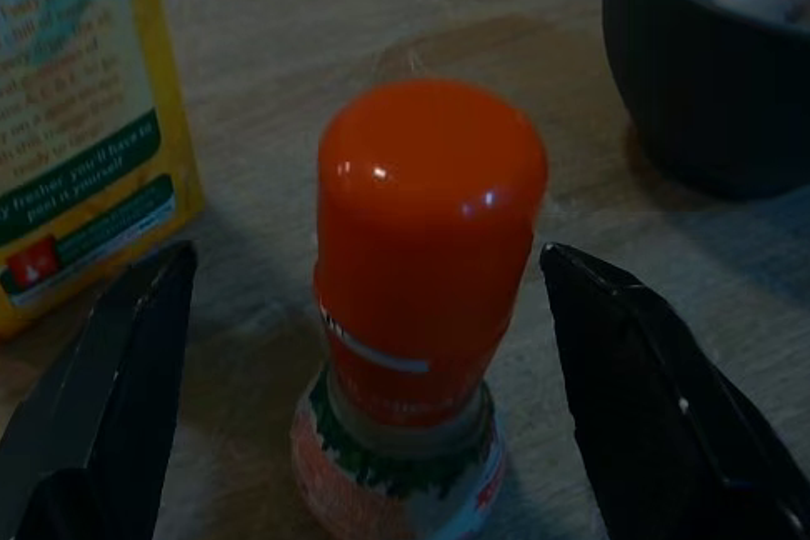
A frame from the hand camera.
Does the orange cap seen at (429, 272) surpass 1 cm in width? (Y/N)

Y

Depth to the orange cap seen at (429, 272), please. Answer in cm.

7.5 cm from the camera.

